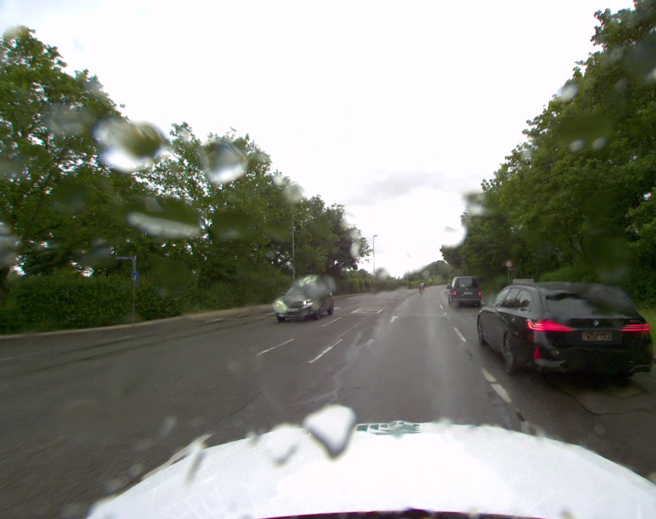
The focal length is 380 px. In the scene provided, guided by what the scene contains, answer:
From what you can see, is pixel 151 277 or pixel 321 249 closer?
pixel 151 277

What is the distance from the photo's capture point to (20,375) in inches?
318

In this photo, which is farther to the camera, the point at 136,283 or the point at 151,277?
the point at 151,277

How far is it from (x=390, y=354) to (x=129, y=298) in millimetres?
17233

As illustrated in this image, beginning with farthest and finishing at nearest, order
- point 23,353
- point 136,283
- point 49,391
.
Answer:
1. point 136,283
2. point 23,353
3. point 49,391

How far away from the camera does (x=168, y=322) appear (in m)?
20.1

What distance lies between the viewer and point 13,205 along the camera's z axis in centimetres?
2270

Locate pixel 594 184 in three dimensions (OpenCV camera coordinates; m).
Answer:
(9.63, -2.71, 12.74)

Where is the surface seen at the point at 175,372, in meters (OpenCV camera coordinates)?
(-2.63, 1.99, 7.14)

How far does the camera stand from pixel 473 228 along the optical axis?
36320 mm

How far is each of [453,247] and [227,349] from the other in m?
63.0

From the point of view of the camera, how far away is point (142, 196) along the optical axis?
2463 cm

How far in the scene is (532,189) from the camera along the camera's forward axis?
1877cm

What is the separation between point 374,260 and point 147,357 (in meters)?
60.9

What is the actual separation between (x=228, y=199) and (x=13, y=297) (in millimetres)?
11117

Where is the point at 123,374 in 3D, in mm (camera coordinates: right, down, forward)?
(-3528, 2021, 7270)

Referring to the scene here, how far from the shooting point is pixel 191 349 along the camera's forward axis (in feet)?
32.7

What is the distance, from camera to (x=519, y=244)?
3208cm

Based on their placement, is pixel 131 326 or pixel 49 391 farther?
pixel 131 326

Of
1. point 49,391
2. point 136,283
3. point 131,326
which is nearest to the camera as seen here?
point 49,391

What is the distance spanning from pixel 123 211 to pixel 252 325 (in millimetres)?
12195

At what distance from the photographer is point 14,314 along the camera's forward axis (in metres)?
20.2

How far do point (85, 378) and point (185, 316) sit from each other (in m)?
15.1
